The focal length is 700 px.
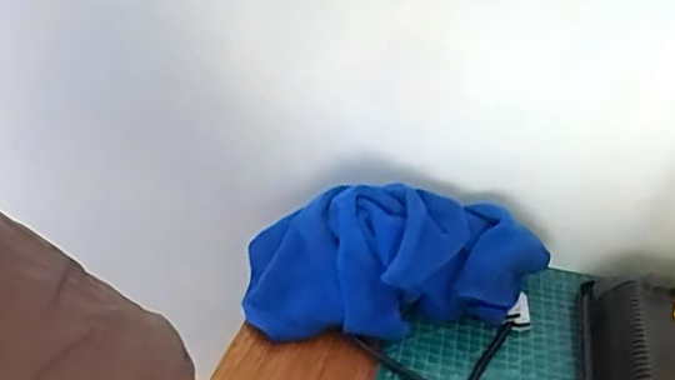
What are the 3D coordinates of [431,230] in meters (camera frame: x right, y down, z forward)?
(0.074, 0.032, 0.552)

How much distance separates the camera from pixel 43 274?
0.29 m

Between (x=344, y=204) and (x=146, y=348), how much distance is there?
0.824ft

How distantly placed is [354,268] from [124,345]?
241 mm

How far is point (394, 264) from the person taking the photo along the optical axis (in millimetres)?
546

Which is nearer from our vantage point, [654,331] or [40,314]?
[40,314]

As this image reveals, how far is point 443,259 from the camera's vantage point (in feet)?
1.80

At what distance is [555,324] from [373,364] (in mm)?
172

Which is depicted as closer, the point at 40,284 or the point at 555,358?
the point at 40,284

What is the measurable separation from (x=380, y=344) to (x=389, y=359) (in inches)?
0.55

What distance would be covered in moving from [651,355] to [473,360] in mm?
135

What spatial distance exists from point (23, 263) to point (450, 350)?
1.157 feet

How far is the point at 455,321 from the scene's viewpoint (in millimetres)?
570

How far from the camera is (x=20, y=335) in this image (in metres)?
0.28

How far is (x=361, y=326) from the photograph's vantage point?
538mm

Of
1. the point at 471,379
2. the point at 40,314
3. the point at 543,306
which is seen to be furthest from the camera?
the point at 543,306

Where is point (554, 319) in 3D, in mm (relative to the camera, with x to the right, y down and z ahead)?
(185, 110, 599)

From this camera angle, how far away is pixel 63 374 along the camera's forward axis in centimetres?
28.6

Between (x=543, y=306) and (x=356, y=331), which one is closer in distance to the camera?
(x=356, y=331)

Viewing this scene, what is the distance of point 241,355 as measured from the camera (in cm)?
51.9

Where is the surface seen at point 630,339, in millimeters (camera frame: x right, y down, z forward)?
(230, 117, 551)

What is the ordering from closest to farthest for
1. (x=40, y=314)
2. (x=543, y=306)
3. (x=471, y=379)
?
(x=40, y=314), (x=471, y=379), (x=543, y=306)

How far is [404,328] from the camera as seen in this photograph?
0.55m
